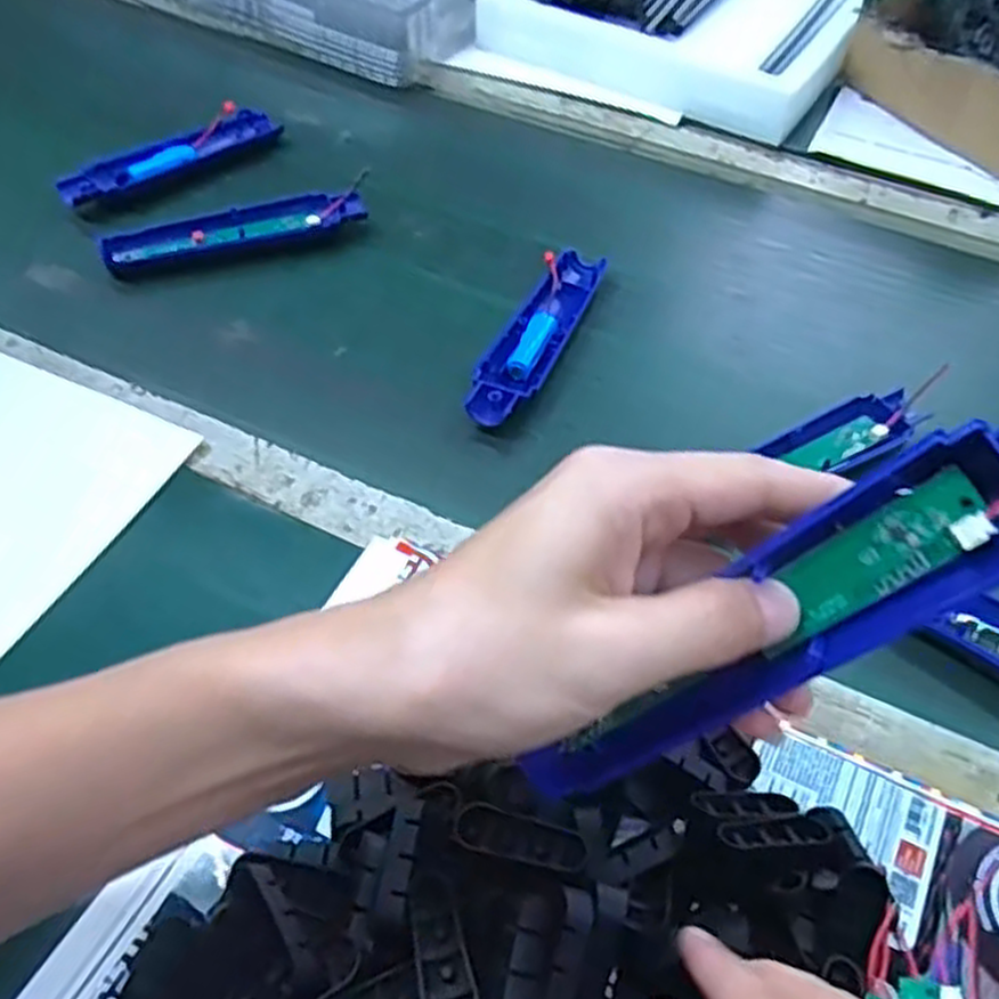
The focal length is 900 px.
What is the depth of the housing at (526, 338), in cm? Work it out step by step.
Endpoints: (581, 258), (478, 426)
Actual span ≈ 12.3 cm
Span in the image = √((581 - 478)² + (426 - 258)²) = 197 px
Depth = focal length · actual span / span in the image = 900 · 12.3 / 197 = 56.2 cm
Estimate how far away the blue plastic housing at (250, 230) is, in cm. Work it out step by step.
Endpoints: (102, 260), (367, 208)
Actual span ≈ 18.4 cm
Span in the image = √((367 - 102)² + (260 - 208)²) = 270 px
Depth = focal length · actual span / span in the image = 900 · 18.4 / 270 = 61.3 cm
